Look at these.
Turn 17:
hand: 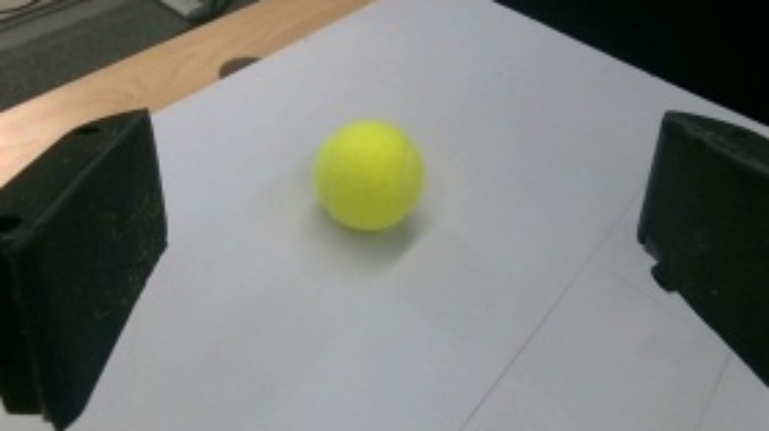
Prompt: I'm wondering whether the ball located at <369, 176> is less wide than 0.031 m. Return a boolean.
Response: false

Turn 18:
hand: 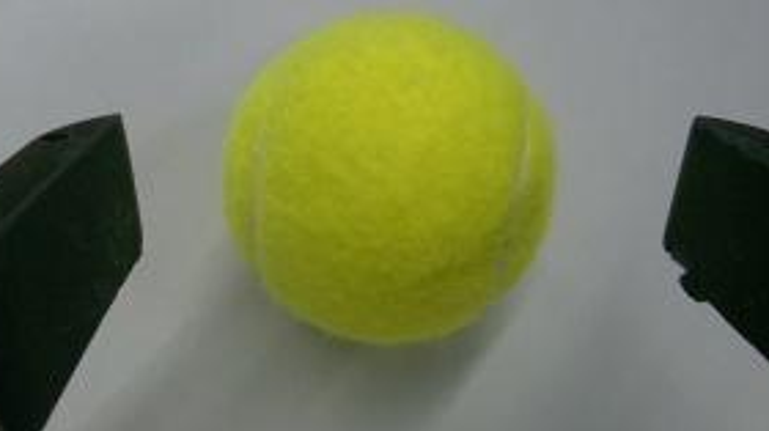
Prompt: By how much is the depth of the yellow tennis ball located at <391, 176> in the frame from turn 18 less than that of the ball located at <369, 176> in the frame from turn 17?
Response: 0.242 m

